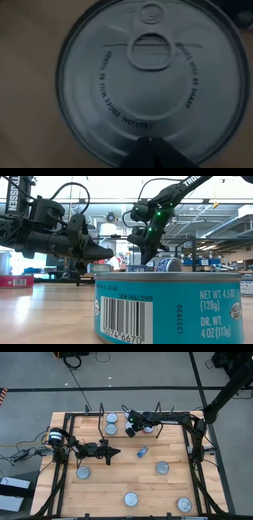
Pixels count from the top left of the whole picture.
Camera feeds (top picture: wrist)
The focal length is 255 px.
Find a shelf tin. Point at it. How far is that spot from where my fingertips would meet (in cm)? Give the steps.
Where the fingertips would meet: pixel (148, 147), depth ≈ 10.9 cm
Shelf tin: pixel (152, 76), depth ≈ 11.1 cm
Ahead = object depth - fingertip depth = 11.1 - 10.9 = 0.2 cm
Right of the fingertips ≈ 0.2 cm
Down from the fingertips ≈ -3.1 cm
Straight-line distance = √(ahead² + right² + down²) = √(0.2² + 0.2² + (-3.1)²) = 3.1 cm
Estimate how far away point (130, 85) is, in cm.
11.1
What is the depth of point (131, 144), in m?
0.11
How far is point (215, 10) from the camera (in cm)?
11.3
